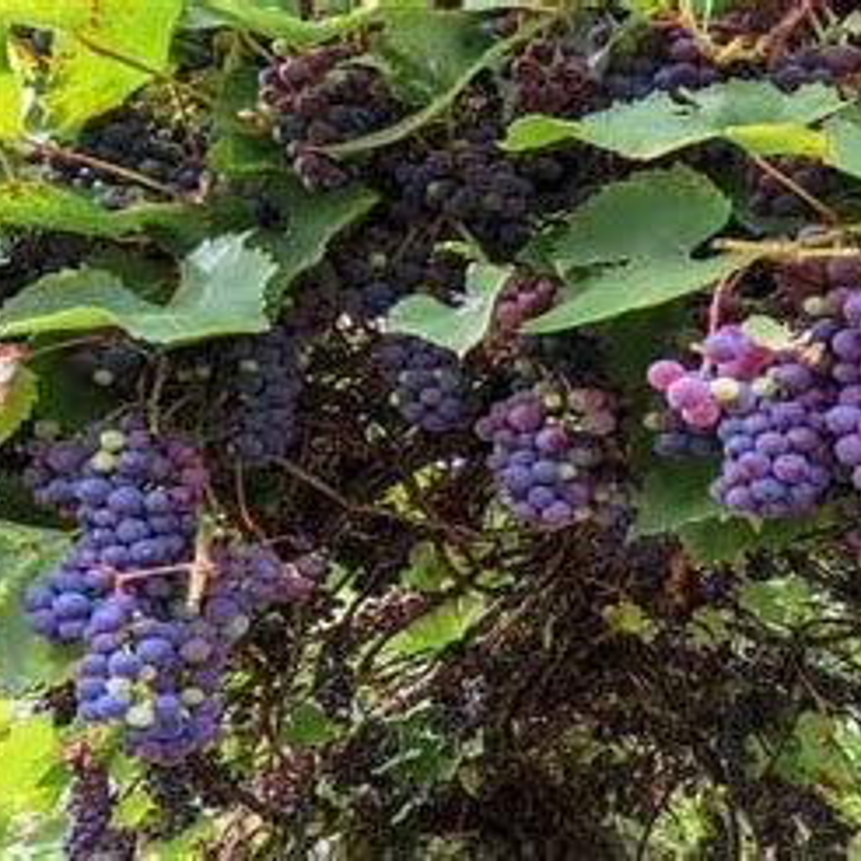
Query: Determine whether pixel (813, 260) is located at a distance greater than 7 ft from the camera.
Result: no
Query: is the purple grape cluster at (176, 649) further away than 6 ft from cam
Result: no
Query: What distance separates pixel (789, 418) from the camera? Answer in feet. Round it.
Result: 4 ft
